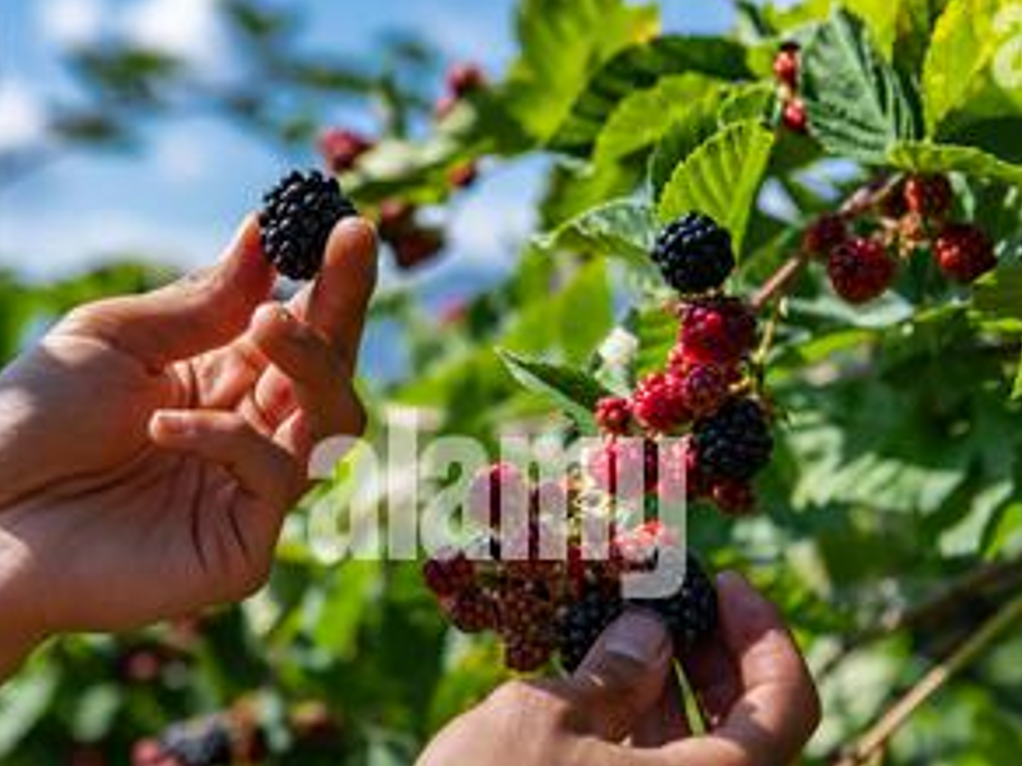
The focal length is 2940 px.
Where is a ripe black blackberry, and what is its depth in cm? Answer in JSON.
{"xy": [302, 222], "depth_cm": 64.2}
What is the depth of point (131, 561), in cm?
67.3
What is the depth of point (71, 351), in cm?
68.5
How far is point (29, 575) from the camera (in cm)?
67.9
